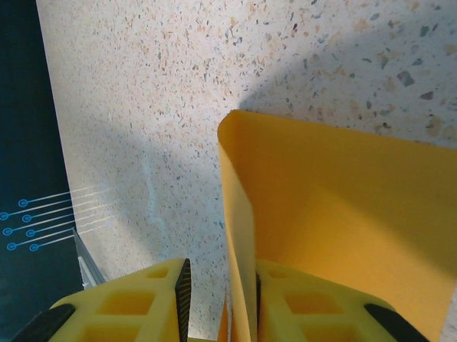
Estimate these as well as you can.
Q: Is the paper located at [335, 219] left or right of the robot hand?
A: right
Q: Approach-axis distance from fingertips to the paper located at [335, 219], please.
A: around 24 mm
